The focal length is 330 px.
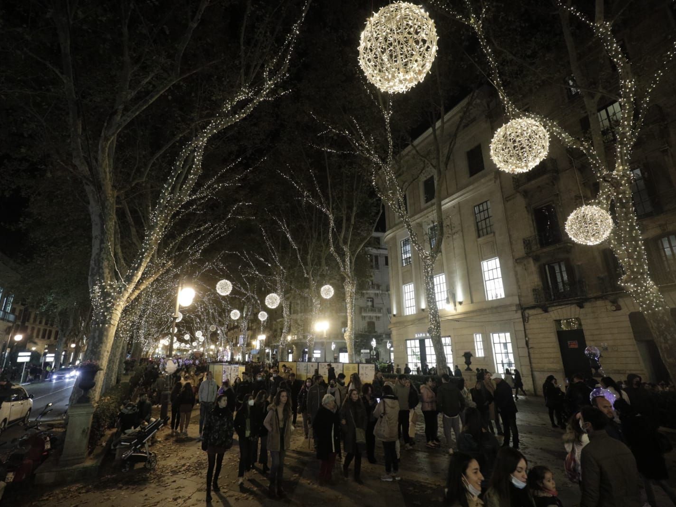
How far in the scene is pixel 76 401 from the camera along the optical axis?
299 inches

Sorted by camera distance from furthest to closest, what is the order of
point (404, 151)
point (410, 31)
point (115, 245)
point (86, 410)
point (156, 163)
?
point (404, 151) > point (156, 163) > point (115, 245) > point (86, 410) > point (410, 31)

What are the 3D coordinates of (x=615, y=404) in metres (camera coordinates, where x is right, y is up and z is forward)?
(5.26, -2.87, 6.30)

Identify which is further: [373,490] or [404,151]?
[404,151]

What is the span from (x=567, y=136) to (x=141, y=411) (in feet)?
49.0

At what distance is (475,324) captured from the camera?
70.0 feet

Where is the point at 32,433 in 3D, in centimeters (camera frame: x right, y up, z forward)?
(-918, -538, 976)

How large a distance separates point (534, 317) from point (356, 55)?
16.7m

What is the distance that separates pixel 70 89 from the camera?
8174 mm

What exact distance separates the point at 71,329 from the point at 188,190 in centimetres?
3464

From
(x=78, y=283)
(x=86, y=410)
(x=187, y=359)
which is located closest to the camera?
(x=86, y=410)

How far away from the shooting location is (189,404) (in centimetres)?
1095

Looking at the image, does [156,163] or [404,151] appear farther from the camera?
[404,151]

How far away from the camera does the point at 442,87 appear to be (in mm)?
16424

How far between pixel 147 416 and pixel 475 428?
883 centimetres

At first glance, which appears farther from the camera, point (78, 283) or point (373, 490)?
point (78, 283)

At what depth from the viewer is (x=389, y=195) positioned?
54.3 ft

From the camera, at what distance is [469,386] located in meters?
14.0

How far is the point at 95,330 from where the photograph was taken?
886 centimetres

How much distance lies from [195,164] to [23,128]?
5877mm

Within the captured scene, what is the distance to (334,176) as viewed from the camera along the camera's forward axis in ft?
73.6

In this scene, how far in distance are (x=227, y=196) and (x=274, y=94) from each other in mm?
6897

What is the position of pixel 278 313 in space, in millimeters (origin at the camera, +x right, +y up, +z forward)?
(-8710, -8625, 47521)
